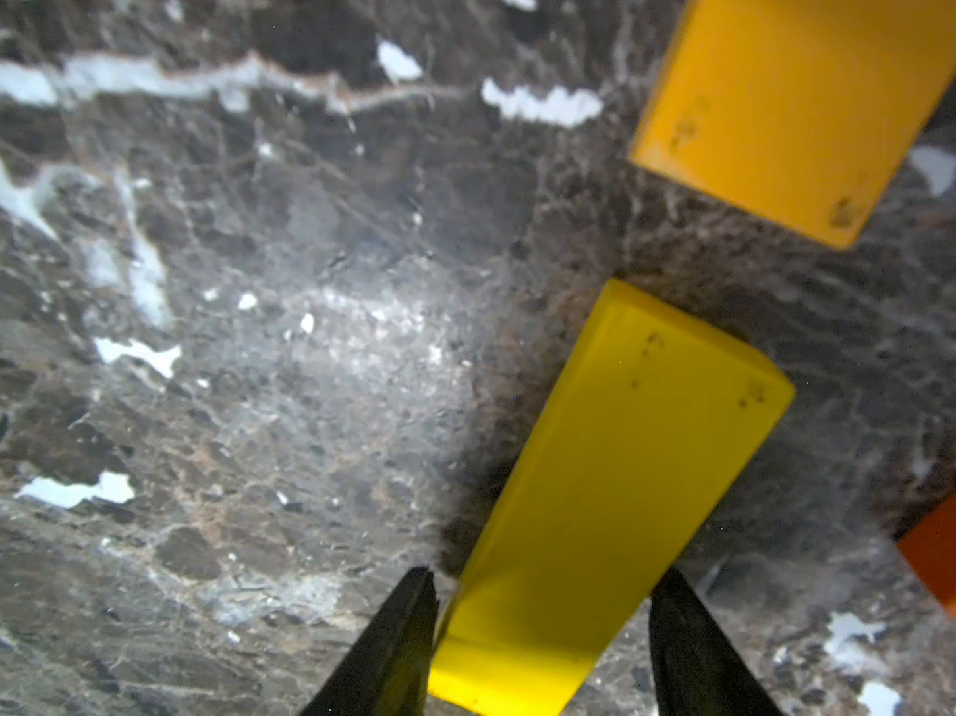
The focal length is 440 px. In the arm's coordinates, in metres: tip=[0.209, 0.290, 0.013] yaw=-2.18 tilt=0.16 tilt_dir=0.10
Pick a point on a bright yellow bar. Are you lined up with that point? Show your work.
Bright yellow bar: pixel (602, 494)
Going straight down, the gripper lands at: (541, 584)
Gap right in the image ≈ 0.011 m
Gap up in the image ≈ 0.032 m
Image right, in the arm's axes = (cos(yaw), sin(yaw)) = (cos(-2.18), sin(-2.18)) = (-0.572, -0.820)
Image up, in the arm's axes = (-sin(yaw), cos(yaw)) = (0.820, -0.572)
Move = gap right * image right + gap up * image up = 0.011 * (-0.572, -0.820) + 0.032 * (0.820, -0.572) = (0.020, -0.027) m
Target = tip + move = (0.209, 0.290) + (0.020, -0.027) = (0.229, 0.263) m
Length of the move = sqrt(0.020^2 + (-0.027)^2) = 0.034 m
Lined up (within 0.02 m)? 0.034 >= 0.02, so no
